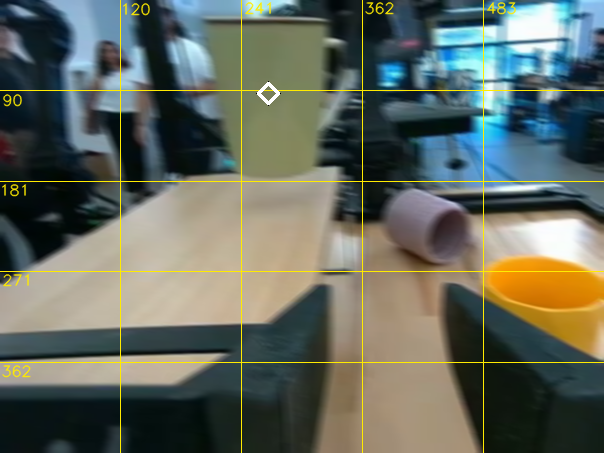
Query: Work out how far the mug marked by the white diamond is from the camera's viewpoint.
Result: 28.9cm.
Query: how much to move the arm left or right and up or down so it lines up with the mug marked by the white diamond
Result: That's 7.1cm to the left and 4.5cm up.
